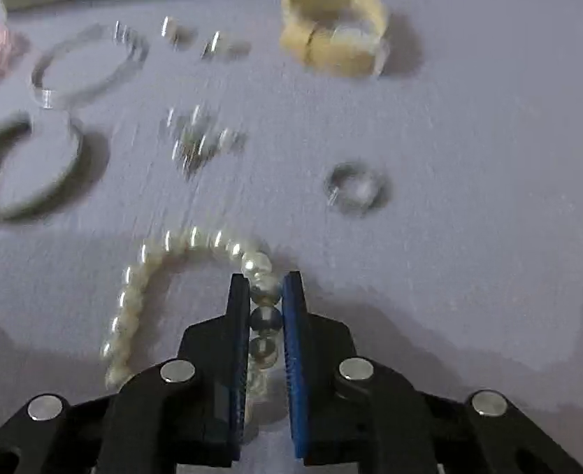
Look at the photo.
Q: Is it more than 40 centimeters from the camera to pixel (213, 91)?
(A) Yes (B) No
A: (B)
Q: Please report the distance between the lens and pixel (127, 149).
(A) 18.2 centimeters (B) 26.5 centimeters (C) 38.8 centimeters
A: (A)
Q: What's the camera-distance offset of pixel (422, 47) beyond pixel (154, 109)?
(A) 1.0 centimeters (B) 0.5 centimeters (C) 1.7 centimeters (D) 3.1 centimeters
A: (D)
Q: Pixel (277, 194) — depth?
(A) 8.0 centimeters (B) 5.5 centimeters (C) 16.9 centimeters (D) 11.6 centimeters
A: (C)
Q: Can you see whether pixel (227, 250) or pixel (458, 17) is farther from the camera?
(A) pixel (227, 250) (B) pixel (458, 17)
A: (B)
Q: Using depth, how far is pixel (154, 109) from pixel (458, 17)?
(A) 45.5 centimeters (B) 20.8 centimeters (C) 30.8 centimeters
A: (B)
